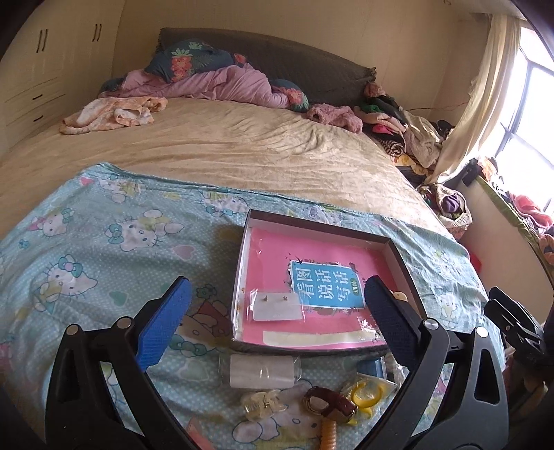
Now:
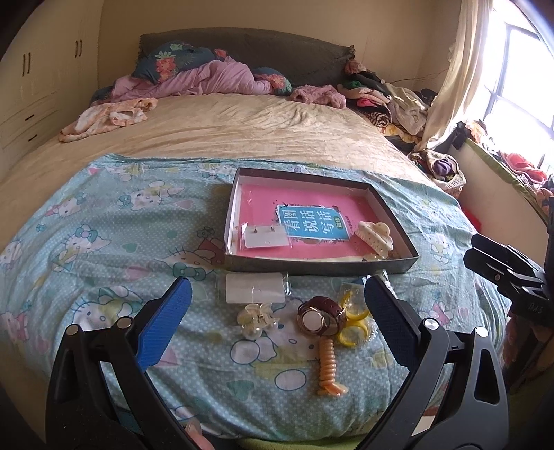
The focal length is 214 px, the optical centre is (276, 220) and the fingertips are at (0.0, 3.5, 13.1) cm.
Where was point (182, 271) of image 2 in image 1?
[180, 345]
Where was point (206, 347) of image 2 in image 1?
[206, 425]
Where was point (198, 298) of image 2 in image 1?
[198, 378]
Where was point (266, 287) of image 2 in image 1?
[275, 372]
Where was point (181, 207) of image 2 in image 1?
[180, 255]
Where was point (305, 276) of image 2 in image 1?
[317, 357]
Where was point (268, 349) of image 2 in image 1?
[271, 429]
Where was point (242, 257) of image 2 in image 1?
[251, 343]
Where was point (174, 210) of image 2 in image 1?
[170, 259]
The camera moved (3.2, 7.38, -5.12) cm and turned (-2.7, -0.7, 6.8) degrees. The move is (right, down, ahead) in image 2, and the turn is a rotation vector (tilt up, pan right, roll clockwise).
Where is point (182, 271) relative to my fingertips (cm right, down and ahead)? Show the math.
Same point in image 1: (180, 345)
Lens distortion: too large to triangulate
Estimated depth ≈ 24.6 cm
Right of the camera ≈ -11.8 cm
Down from the camera ≈ 6.4 cm
From the fingertips = (right, down, depth) - fingertips = (-11.8, 6.4, 24.6) - (0.0, 3.5, 13.1) = (-11.8, 2.9, 11.5) cm
Is that point where the fingertips would close? no
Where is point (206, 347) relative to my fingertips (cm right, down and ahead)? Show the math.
Same point in image 1: (206, 425)
Lens distortion: too large to triangulate
Estimated depth ≈ 19.4 cm
Right of the camera ≈ -7.7 cm
Down from the camera ≈ 13.8 cm
From the fingertips = (right, down, depth) - fingertips = (-7.7, 13.8, 19.4) - (0.0, 3.5, 13.1) = (-7.7, 10.3, 6.3) cm
Is that point where the fingertips would close? no
